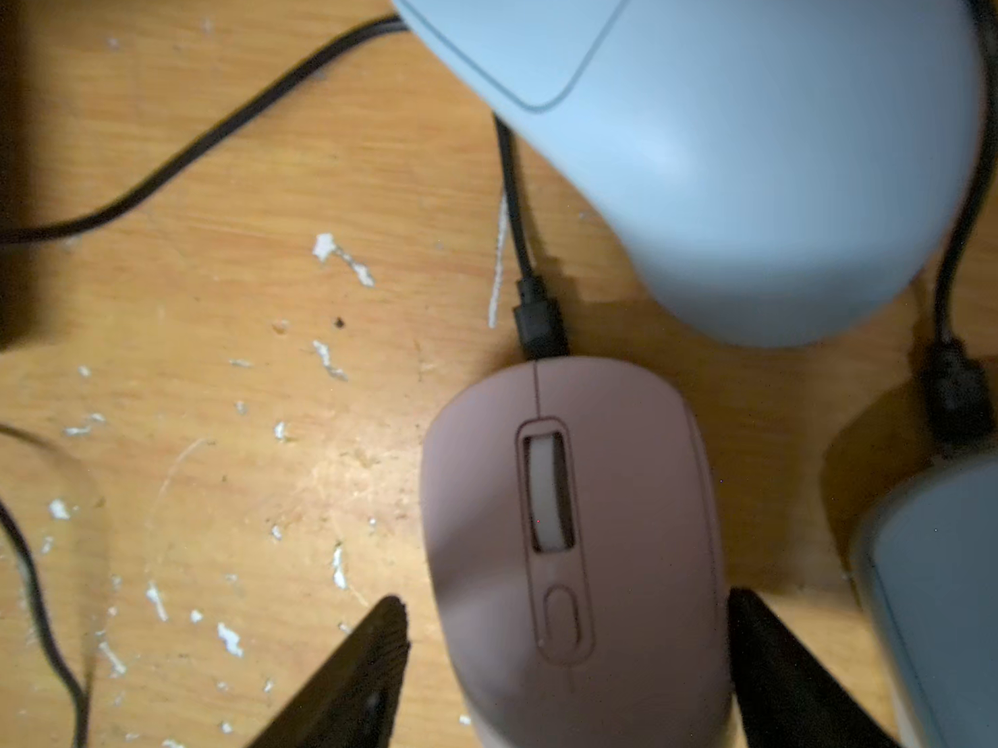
How much should the hand move in the plane at right angles to the fingers to point right at the black plug at (953, 381)?
Aiming the tool tip at the black plug at (953, 381) without moving forward requires 7.6 centimeters right and 4.6 centimeters up.
Distance the end effector must still advance to draw even with the black plug at (953, 381)?
The black plug at (953, 381) lies ahead of the gripper tips, along the gripper axis, by 1.4 centimeters.
What lateral correction lines the TCP up with the pink wireless mouse at (611, 707)?
Measured left/right from the fingertips, the pink wireless mouse at (611, 707) sits 0.9 centimeters right.
